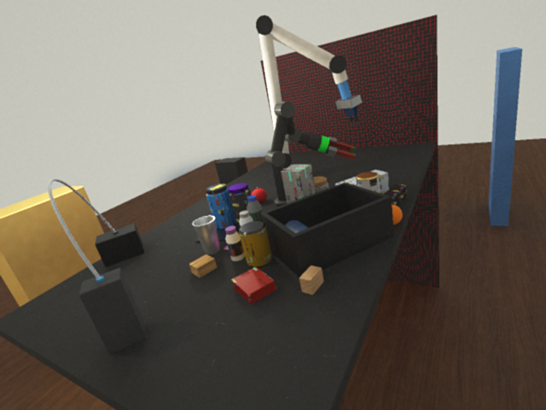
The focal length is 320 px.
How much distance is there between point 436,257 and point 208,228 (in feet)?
5.055

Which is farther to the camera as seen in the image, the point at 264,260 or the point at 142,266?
the point at 142,266

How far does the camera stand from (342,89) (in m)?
1.346

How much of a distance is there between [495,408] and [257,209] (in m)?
1.277

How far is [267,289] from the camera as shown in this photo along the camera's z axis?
0.745 m

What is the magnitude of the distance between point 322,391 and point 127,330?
1.388ft

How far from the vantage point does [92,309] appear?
0.628 meters

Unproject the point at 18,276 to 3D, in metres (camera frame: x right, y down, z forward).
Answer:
(-1.399, 0.391, 1.735)

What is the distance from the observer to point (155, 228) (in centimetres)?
130.3

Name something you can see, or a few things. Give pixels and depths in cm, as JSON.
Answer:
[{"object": "cup", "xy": [207, 234], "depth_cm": 96.4}, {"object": "box", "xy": [253, 284], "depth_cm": 75.0}, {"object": "block", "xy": [311, 279], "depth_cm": 70.8}]

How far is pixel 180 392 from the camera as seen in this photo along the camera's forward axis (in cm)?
54.8

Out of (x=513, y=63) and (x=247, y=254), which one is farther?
(x=513, y=63)

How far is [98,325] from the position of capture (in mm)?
641

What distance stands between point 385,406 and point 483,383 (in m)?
0.445

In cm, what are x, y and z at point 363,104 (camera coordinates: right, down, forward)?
(50.6, -55.8, 175.8)

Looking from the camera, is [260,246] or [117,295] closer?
[117,295]

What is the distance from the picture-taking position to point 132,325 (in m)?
0.671

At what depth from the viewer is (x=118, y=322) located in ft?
2.154
